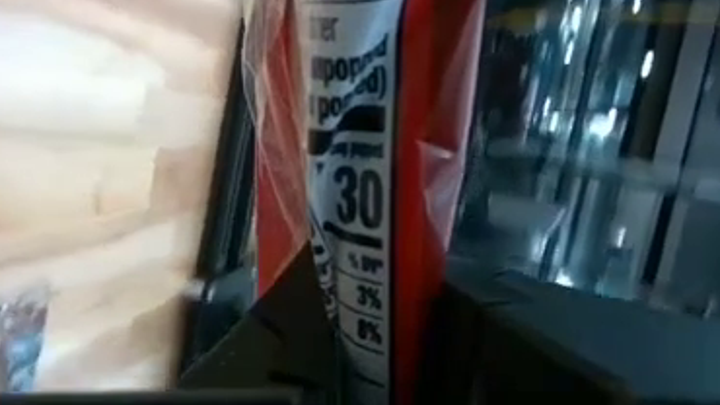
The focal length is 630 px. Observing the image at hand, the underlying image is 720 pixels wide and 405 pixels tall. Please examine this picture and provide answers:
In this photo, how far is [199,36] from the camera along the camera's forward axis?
490mm

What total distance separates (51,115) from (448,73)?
1.096 ft

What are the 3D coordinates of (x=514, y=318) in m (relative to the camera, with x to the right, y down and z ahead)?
(0.015, 0.011, 0.064)

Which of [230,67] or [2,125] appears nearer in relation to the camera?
[2,125]

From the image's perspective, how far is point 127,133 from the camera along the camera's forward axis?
1.386 ft

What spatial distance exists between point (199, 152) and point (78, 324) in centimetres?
18.5

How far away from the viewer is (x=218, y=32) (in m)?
0.526

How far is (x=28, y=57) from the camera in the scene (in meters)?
0.313

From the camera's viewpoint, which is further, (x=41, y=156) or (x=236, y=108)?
(x=236, y=108)

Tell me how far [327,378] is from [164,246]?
48.3cm

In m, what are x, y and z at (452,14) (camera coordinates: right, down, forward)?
(0.010, -0.020, 0.066)

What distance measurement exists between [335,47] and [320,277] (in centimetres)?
2.9

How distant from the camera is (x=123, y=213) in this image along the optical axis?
1.456 ft

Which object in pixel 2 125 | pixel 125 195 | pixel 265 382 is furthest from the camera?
pixel 125 195

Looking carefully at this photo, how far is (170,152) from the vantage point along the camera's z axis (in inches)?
19.33

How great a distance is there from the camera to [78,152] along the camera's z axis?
14.77 inches

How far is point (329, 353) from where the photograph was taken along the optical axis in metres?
0.067

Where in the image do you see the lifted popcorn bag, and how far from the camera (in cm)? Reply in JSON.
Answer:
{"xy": [357, 73], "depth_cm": 6.7}
